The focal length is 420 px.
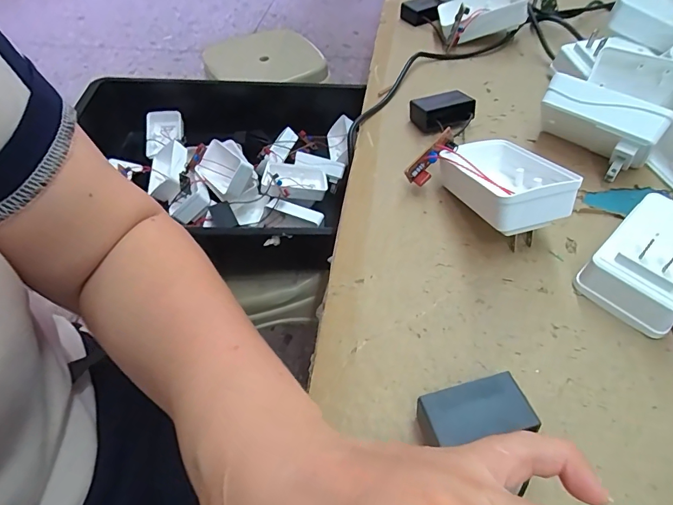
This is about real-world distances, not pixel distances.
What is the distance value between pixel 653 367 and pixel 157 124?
32.36 inches

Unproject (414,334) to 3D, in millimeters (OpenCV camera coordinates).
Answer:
(45, 46, 232)

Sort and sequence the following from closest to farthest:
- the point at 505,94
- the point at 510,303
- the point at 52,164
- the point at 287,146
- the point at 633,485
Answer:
the point at 633,485
the point at 52,164
the point at 510,303
the point at 505,94
the point at 287,146

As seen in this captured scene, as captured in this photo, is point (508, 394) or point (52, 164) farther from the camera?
point (52, 164)

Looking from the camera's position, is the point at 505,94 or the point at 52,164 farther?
the point at 505,94

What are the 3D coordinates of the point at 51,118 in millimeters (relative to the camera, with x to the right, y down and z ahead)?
(-139, -66, 220)

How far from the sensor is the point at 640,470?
179 millimetres

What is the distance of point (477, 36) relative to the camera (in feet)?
1.465

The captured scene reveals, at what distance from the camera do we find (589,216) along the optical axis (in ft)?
0.918

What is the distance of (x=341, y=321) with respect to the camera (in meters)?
0.242

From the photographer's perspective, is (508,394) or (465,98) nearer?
(508,394)

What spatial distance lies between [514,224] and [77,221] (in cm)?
23.9

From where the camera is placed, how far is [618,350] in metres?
0.217

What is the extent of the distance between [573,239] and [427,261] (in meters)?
0.103

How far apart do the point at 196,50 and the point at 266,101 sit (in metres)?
1.666

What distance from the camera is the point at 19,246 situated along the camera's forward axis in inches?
8.56

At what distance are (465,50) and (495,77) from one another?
0.055m

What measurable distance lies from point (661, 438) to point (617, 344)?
0.050 metres

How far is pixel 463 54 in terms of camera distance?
0.437 meters

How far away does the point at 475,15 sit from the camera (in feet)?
1.360

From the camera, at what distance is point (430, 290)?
250 mm

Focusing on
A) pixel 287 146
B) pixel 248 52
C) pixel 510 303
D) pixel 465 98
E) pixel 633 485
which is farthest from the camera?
pixel 248 52

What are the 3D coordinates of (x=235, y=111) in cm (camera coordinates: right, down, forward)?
(-20.7, -29.4, 89.5)
